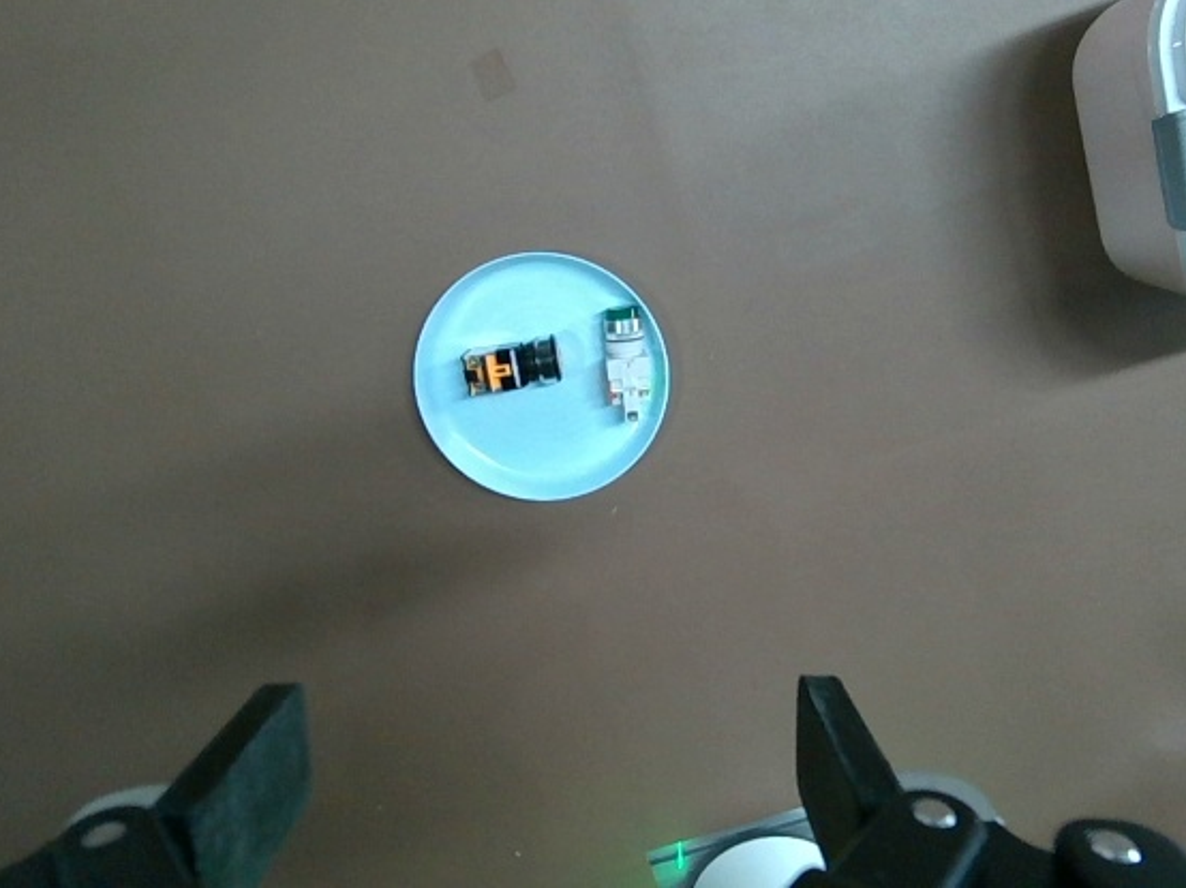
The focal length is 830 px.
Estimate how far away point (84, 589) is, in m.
0.647
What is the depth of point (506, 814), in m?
0.695
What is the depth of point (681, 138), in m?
0.576
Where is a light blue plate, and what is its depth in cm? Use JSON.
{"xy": [540, 439], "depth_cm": 62.2}
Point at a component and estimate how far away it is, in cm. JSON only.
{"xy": [497, 369], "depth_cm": 58.1}
